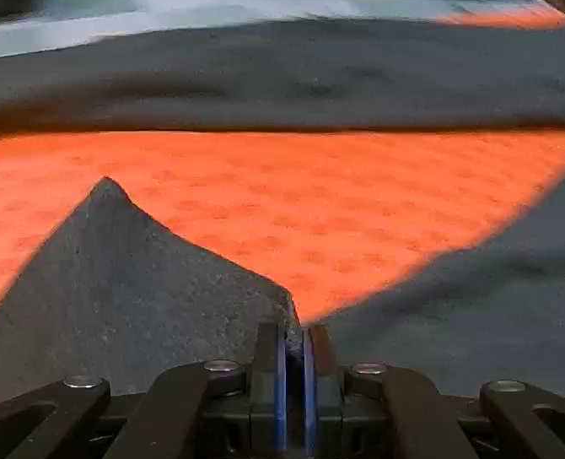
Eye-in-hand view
Check whether the distance from the camera to the spot at (442, 306) is below 40 cm. True or false? true
Which is farther away in this picture, the spot at (417, 123) or the spot at (53, 140)? The spot at (417, 123).
So how far away from us is the spot at (198, 189) in this picture? Estimated at 35.8 cm.
Depth estimate for the spot at (176, 14), please. Depth: 53.2 cm.
